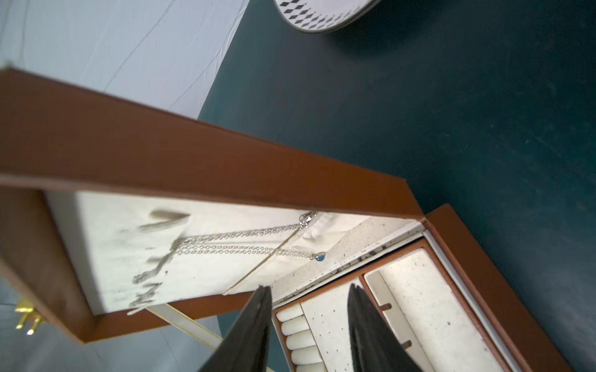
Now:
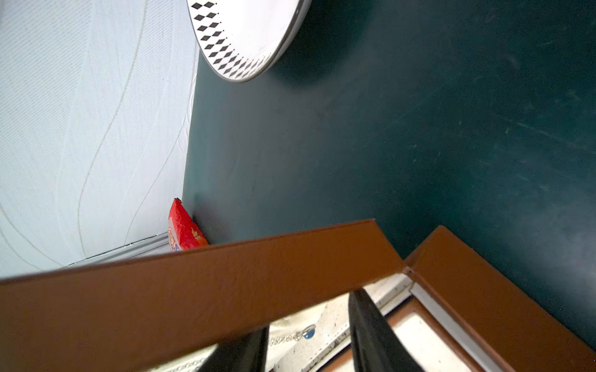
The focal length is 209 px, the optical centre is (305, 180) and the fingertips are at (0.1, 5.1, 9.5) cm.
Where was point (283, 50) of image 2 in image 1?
[359, 16]
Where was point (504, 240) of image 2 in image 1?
[493, 224]
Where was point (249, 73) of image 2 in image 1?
[317, 27]
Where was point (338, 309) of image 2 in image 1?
[350, 244]
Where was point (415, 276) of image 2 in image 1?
[427, 225]
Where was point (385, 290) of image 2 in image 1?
[399, 233]
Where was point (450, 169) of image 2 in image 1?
[470, 160]
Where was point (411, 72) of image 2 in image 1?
[466, 72]
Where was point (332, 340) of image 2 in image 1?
[336, 268]
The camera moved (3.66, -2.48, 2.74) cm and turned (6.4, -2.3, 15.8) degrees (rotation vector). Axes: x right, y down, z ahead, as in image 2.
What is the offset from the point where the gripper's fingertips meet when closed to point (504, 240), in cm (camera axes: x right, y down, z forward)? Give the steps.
In image 1: (493, 224)
Lens distortion: small
Without the rotation = (493, 224) rotated by (-6.4, 2.3, -15.8) degrees = (521, 193)
Disparity in y = 193 - 240 = -47 px
Pixels from centre = 193 - 180 = 13 px
Depth = (focal length * move down - pixels from centre * move ahead) / disparity = (209 * (-2.48) - 13 * 2.74) / (-47) = (-518.32 - 35.62) / (-47) = -553.94 / (-47) = 11.8 cm
Right of the camera ~ 11.3 cm
Down from the camera ~ 3.2 cm
From the fingertips = (right, down, depth) - fingertips = (11.3, 3.2, 11.8) - (0.1, 5.1, 9.5) = (11.2, -1.9, 2.3) cm
Between the fingers? no
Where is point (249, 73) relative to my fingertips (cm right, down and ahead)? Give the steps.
In image 1: (317, 27)
Lens distortion: small
Without the rotation = (317, 27) rotated by (-6.4, 2.3, -15.8) degrees = (288, 61)
Disparity in x = 288 - 249 = 39 px
Pixels from centre = 288 - 305 = -17 px
Depth = (focal length * move right - pixels from centre * move ahead) / disparity = (209 * 3.66 - (-17) * 2.74) / 39 = (764.94 - (-46.58)) / 39 = 811.52 / 39 = 20.8 cm
Right of the camera ~ -5.6 cm
Down from the camera ~ -9.9 cm
From the fingertips = (right, down, depth) - fingertips = (-5.6, -9.9, 20.8) - (0.1, 5.1, 9.5) = (-5.7, -15.0, 11.3) cm
Between the fingers? no
